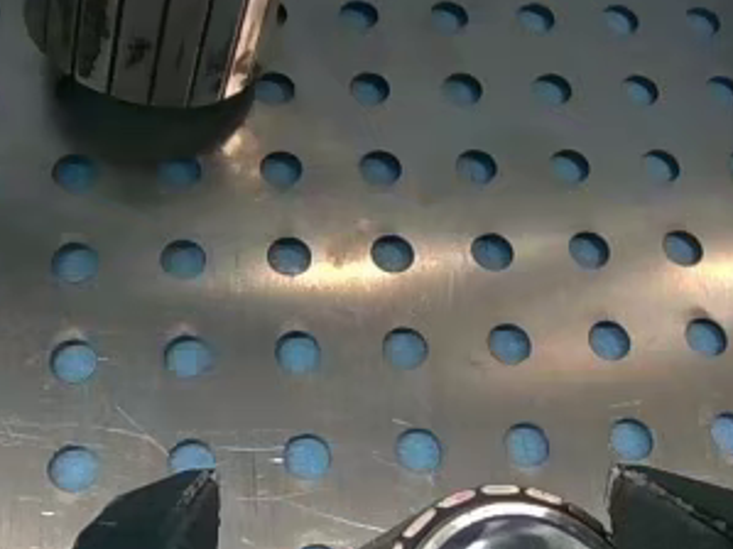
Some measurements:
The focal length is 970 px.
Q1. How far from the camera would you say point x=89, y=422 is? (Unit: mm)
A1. approximately 143 millimeters

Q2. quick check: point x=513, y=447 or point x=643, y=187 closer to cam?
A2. point x=513, y=447

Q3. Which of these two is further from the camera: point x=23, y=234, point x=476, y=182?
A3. point x=476, y=182

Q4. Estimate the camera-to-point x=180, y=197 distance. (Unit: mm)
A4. approximately 166 millimeters

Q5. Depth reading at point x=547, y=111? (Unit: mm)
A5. approximately 193 millimeters

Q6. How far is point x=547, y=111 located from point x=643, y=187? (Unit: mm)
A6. approximately 23 millimeters

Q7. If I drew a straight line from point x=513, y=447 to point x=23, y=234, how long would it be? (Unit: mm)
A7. approximately 87 millimeters

